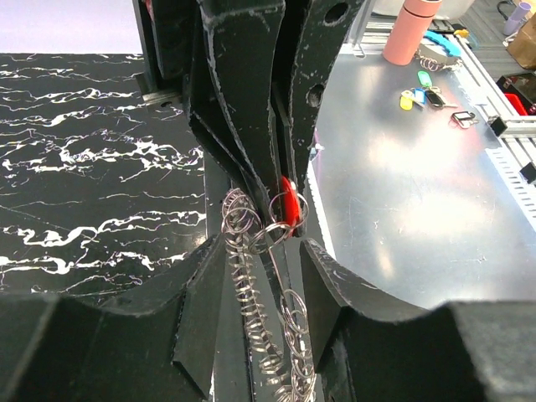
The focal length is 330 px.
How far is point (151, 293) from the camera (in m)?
0.084
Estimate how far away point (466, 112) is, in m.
0.637
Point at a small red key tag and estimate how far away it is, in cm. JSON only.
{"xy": [291, 201], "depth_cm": 14.7}
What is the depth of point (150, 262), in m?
0.417
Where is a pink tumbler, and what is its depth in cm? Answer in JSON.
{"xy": [417, 12], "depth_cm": 61.3}
